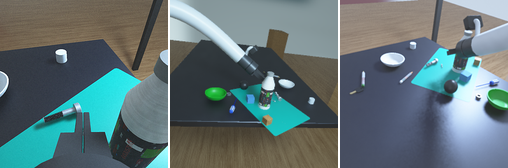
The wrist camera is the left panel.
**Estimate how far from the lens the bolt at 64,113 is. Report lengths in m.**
0.255 m

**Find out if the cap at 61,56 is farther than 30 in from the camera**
no

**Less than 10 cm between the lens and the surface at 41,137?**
no

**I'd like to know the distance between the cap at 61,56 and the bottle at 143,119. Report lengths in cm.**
29.6 cm

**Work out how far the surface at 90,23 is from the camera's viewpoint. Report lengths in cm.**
269.7 cm

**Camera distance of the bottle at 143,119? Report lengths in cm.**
12.2 cm

